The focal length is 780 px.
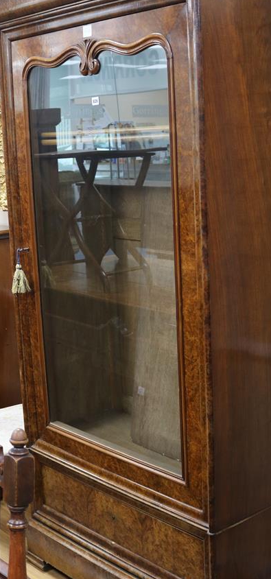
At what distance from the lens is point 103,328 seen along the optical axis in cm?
245

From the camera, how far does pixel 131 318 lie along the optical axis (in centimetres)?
236

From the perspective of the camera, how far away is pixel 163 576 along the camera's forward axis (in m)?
2.22

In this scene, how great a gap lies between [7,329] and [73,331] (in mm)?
967

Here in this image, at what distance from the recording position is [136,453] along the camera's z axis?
227 centimetres

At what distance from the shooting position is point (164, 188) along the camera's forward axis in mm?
2060

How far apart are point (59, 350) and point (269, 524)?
33.7 inches

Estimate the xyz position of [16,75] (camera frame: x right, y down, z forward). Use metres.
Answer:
(-0.37, -0.66, 2.41)

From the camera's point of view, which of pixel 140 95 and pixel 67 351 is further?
pixel 67 351

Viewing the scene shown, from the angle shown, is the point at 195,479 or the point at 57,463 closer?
the point at 195,479

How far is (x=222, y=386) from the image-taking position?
6.53 ft

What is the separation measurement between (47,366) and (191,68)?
3.74ft

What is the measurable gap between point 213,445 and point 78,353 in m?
0.68

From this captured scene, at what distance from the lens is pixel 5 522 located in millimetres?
3121

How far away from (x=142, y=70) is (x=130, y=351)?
0.85 metres

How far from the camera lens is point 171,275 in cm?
208

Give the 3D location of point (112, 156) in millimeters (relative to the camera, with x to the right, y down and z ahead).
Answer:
(-66, -387, 2249)

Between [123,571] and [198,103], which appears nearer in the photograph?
[198,103]

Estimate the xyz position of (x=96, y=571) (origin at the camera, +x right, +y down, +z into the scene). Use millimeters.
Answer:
(-122, 884, 2437)

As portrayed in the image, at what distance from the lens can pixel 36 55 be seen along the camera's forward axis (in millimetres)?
2324

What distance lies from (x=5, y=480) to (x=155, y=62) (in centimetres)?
116
